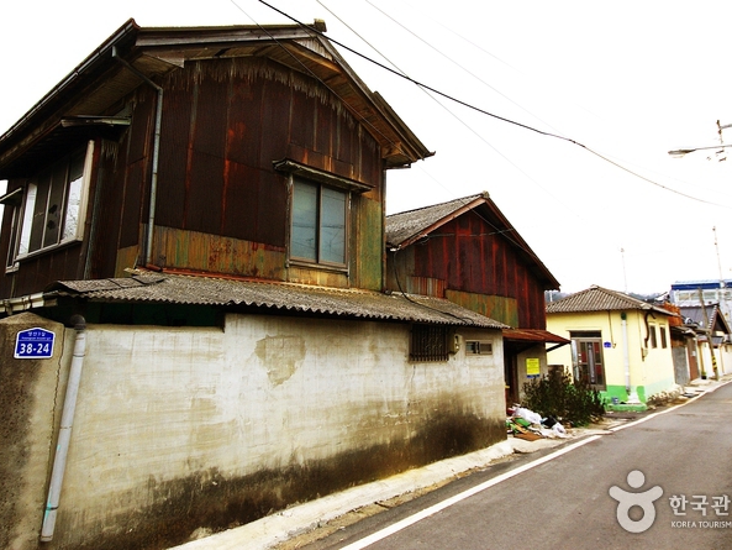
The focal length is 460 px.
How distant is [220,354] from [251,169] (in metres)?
3.58

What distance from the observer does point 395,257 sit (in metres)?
11.2

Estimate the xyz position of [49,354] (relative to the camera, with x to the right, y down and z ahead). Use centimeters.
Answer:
(-308, 77, 463)

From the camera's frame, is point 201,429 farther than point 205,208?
No

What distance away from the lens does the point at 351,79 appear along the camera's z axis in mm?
9476

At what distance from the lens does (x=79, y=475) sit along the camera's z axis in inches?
186

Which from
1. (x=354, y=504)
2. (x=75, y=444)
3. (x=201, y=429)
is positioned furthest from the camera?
(x=354, y=504)

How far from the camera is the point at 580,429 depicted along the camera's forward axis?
1384cm

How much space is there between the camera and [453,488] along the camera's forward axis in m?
7.74

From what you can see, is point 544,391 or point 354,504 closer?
point 354,504

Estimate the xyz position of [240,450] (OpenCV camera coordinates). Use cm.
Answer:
(-162, 227, 604)

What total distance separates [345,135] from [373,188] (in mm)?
1273

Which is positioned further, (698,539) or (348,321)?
(348,321)

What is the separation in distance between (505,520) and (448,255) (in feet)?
25.5

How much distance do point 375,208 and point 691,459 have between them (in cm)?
851

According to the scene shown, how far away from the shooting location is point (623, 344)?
20351 millimetres

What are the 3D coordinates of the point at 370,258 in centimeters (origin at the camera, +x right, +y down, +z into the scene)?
(12, -35, 1011)

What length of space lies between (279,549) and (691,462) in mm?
8436

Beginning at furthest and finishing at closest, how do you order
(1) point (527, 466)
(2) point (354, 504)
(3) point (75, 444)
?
1. (1) point (527, 466)
2. (2) point (354, 504)
3. (3) point (75, 444)

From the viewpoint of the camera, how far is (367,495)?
23.6ft

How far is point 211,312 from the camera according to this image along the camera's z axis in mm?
6301

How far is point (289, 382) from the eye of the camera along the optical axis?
678 centimetres

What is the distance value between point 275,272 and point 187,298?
2.79 m
